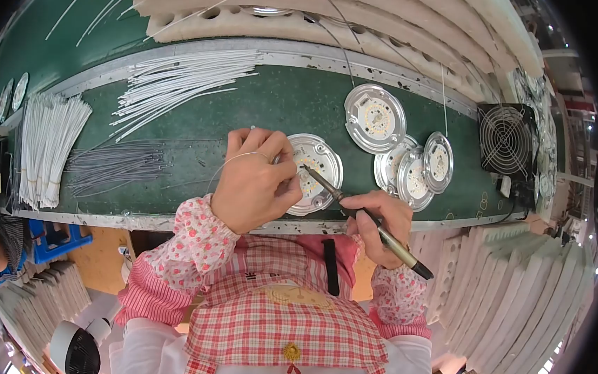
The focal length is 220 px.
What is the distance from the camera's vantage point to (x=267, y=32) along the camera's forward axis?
24.2 cm

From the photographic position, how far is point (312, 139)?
28.3 cm

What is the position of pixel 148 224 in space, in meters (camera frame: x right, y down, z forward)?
(-0.214, 0.050, 0.250)

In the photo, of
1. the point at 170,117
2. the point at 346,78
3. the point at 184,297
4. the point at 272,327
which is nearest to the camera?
the point at 272,327

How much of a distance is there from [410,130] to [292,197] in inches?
9.12

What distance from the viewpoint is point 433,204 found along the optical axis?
0.344 m

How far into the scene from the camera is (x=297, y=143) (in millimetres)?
277

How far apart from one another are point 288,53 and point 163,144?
211mm

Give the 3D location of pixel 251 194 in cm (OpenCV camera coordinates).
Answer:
(-4.6, 0.7, 20.7)

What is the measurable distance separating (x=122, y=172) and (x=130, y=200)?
0.043 m

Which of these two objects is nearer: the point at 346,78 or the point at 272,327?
the point at 272,327

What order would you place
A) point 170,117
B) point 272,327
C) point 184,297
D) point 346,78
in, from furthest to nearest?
point 346,78 > point 170,117 > point 184,297 > point 272,327

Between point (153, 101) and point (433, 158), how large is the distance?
17.37 inches

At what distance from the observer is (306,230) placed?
0.980ft

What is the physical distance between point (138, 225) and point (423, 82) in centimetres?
52.1

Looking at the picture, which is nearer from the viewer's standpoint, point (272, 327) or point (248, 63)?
point (272, 327)

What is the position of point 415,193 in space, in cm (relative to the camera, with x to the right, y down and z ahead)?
(19.4, 0.8, 32.2)

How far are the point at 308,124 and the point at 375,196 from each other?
0.132 meters

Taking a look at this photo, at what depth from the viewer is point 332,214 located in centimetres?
30.3

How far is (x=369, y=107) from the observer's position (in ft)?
0.954

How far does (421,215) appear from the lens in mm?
340

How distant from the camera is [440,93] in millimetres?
317
